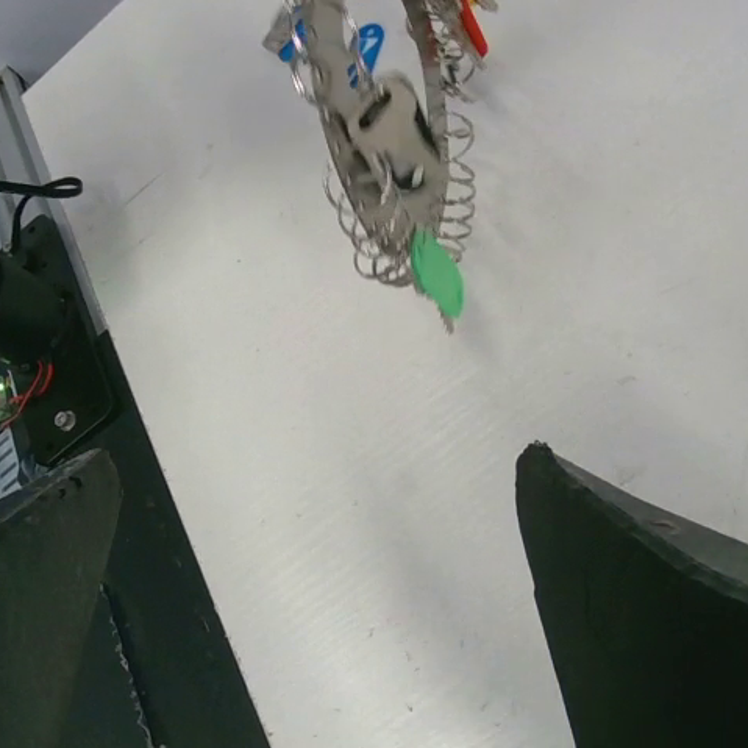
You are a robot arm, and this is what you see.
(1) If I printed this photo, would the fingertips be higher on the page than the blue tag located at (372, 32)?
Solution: no
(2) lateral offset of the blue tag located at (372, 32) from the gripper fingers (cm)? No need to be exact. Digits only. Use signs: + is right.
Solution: 3
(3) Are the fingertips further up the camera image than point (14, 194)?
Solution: no
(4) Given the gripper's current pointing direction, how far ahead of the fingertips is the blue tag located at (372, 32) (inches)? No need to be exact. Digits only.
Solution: 14
